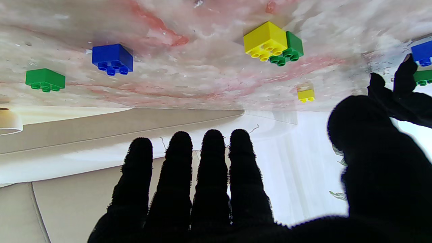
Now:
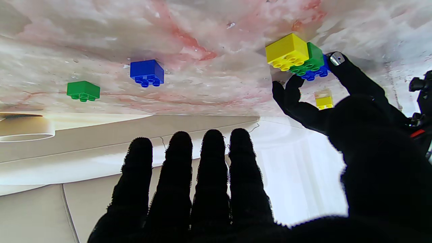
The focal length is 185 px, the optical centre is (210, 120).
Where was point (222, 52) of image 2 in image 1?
[194, 37]
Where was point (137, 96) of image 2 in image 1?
[109, 87]
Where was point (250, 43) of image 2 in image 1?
[223, 26]
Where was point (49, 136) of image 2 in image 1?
[16, 131]
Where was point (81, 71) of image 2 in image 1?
[37, 56]
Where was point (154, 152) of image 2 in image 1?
hidden
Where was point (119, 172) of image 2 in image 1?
[95, 169]
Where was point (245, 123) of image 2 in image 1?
[229, 116]
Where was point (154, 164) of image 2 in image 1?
hidden
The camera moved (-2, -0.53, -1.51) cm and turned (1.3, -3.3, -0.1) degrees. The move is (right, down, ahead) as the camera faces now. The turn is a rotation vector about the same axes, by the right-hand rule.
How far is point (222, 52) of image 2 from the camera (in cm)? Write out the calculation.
Match in image 1: (194, 37)
Lens distortion: small
With the camera's turn undone = (194, 37) rotated by (-1.3, 3.3, 0.1) degrees = (205, 42)
Parallax in x = 205 − 222 = -17 px
Pixels from centre = 205 − 210 = -5 px
Depth = (focal length × move right − pixels from centre × move ahead) / parallax = (185 × (-2) − (-5) × (-1.51)) / (-17) = (-370 − 7.55) / (-17) = -377.55 / (-17) = 22.2 cm
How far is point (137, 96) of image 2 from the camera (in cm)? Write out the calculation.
Match in image 1: (109, 87)
Lens distortion: small
With the camera's turn undone = (109, 87) rotated by (-1.3, 3.3, 0.1) degrees = (123, 92)
Parallax in x = 123 − 137 = -14 px
Pixels from centre = 123 − 210 = -87 px
Depth = (focal length × move right − pixels from centre × move ahead) / parallax = (185 × (-2) − (-87) × (-1.51)) / (-14) = (-370 − 131.37) / (-14) = -501.37 / (-14) = 35.8 cm
